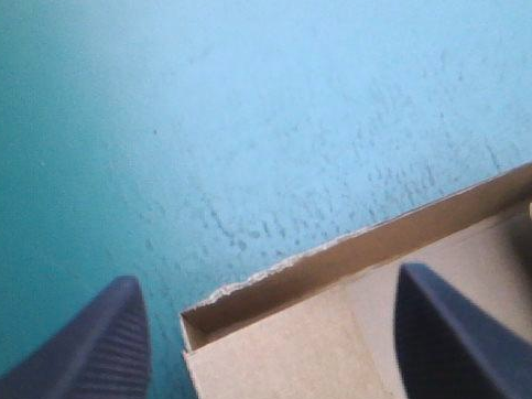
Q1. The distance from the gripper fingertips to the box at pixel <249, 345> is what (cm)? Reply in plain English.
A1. The box at pixel <249, 345> is located 13 cm from the end effector's fingertips.

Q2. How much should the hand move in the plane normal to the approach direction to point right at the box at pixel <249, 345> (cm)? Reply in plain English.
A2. To center the box at pixel <249, 345> on the tool axis, the gripper moves 1 cm to the left and 9 cm down.

